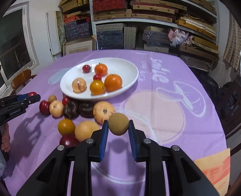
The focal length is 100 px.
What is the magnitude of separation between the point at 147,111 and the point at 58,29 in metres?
1.847

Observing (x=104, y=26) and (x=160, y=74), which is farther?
(x=104, y=26)

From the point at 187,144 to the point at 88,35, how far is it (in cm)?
167.6

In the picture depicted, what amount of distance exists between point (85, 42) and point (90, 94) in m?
1.315

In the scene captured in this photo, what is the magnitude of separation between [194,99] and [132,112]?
0.215m

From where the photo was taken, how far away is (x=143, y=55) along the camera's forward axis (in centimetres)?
52.8

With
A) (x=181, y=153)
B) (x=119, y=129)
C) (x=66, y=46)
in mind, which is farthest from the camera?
(x=66, y=46)

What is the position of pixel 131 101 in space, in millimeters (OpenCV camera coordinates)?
(29, 10, 242)

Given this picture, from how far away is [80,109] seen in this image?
0.660 feet

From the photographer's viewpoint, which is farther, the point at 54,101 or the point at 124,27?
the point at 124,27

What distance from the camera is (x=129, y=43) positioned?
1210 mm

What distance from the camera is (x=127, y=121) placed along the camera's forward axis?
0.381 ft

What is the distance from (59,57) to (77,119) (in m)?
1.683

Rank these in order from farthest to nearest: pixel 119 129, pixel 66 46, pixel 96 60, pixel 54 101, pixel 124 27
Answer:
pixel 66 46, pixel 124 27, pixel 96 60, pixel 54 101, pixel 119 129

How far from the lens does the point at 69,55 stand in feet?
2.227

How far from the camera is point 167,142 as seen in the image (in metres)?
0.157

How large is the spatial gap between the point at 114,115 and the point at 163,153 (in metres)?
0.075

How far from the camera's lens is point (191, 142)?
5.74 inches

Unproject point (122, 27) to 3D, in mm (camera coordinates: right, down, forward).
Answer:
(31, -986, 1057)

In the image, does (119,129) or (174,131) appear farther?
(174,131)

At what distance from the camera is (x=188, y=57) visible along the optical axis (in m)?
0.963

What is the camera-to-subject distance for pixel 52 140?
158mm

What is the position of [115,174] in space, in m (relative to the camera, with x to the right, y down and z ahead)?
(-0.006, 0.126, 0.119)
